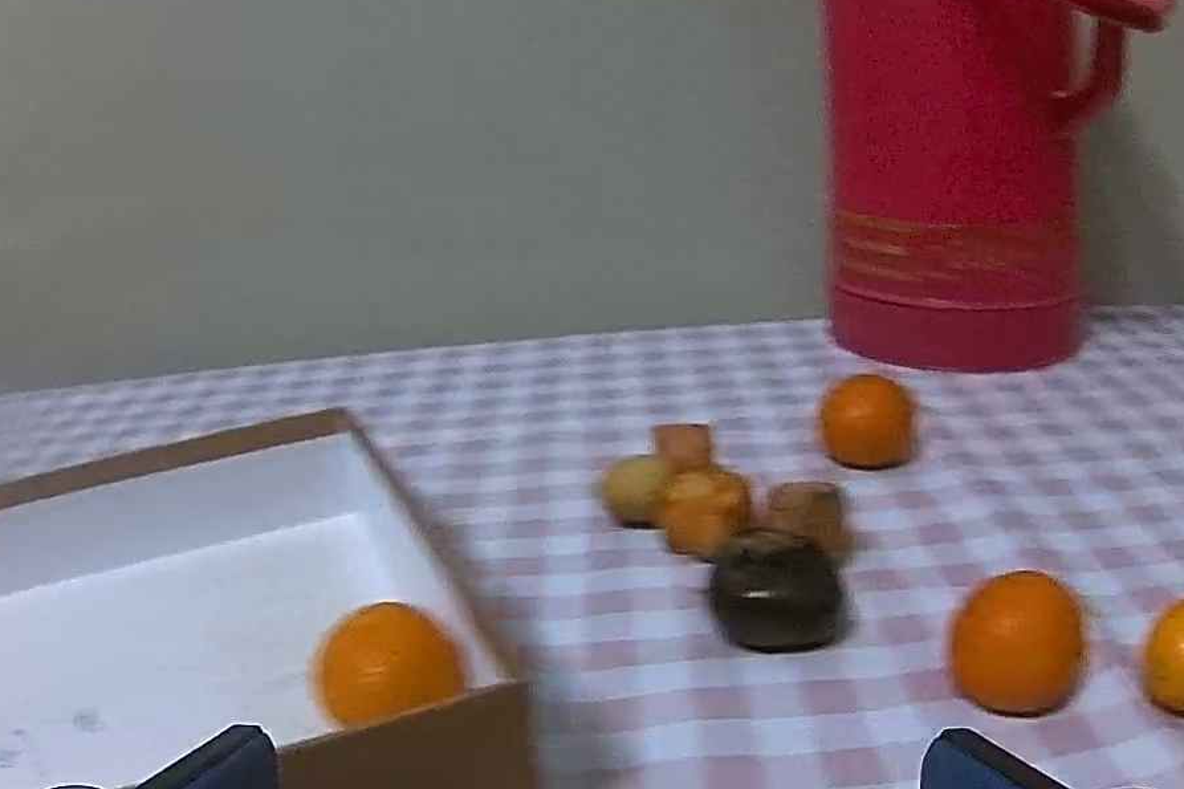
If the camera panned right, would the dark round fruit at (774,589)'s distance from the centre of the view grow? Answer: no
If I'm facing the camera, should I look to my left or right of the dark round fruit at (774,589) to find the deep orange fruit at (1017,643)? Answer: left
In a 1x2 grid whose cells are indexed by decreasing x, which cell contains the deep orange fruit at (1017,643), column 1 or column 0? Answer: column 0
